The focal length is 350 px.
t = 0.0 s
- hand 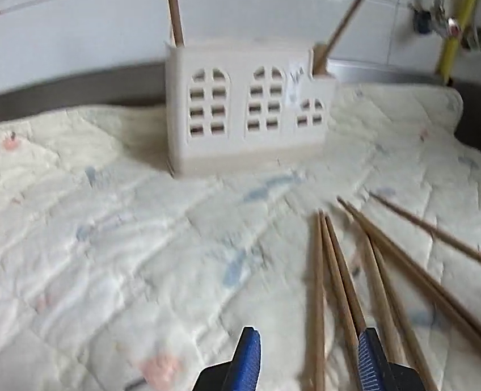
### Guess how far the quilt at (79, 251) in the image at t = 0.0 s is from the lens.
10.8 in

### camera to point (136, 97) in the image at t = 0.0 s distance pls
16.6 in

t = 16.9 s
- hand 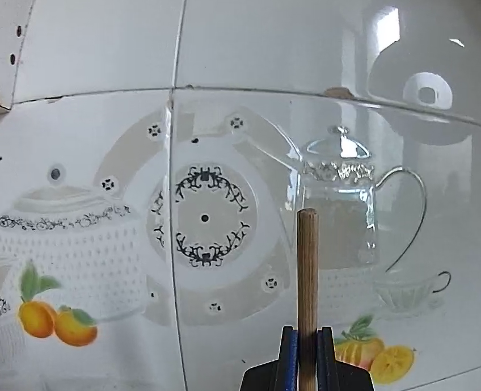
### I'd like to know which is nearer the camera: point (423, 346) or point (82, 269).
point (82, 269)

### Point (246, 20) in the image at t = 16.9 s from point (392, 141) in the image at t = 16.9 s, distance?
5.6 in

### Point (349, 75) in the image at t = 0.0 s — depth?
18.9 in

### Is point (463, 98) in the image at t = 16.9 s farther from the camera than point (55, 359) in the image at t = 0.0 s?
yes

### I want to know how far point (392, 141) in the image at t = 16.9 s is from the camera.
9.8 in

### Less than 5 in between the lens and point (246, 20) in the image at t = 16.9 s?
no

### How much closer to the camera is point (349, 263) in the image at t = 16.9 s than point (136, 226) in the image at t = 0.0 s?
2.2 in

